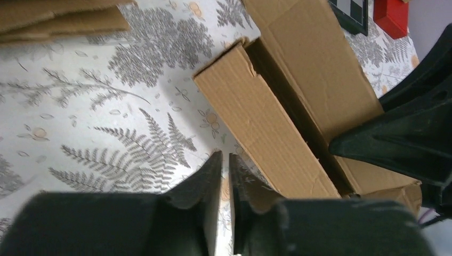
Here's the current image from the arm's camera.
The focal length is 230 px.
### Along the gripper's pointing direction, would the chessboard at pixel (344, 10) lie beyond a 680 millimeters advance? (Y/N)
N

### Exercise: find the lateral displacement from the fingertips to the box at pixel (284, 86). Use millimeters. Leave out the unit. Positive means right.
52

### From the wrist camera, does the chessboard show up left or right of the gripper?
right

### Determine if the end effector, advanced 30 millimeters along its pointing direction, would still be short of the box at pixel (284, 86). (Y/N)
Y

